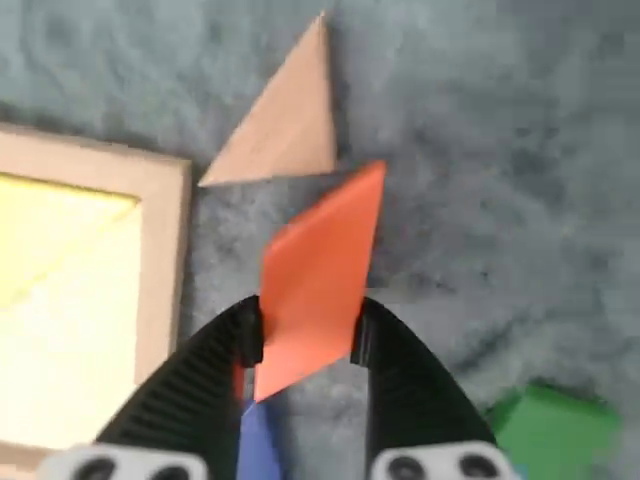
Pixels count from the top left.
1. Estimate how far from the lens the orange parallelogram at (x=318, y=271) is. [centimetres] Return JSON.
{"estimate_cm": 10.8}
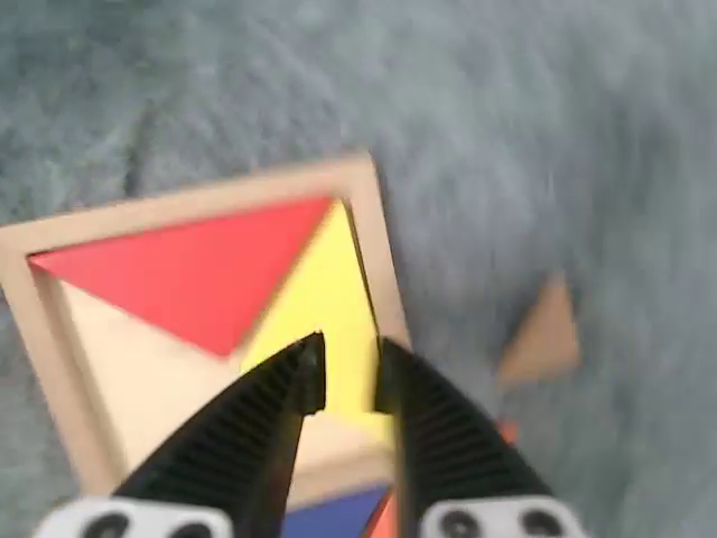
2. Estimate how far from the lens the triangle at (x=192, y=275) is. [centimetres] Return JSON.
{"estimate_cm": 16.5}
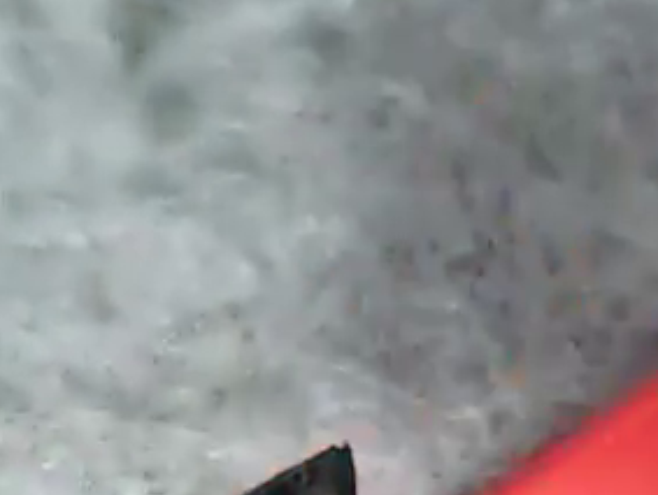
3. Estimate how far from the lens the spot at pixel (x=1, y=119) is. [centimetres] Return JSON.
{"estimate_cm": 13.8}
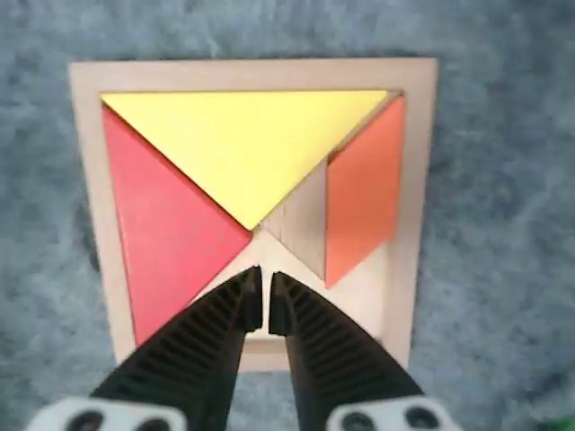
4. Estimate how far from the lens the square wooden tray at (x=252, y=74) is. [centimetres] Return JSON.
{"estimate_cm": 14.1}
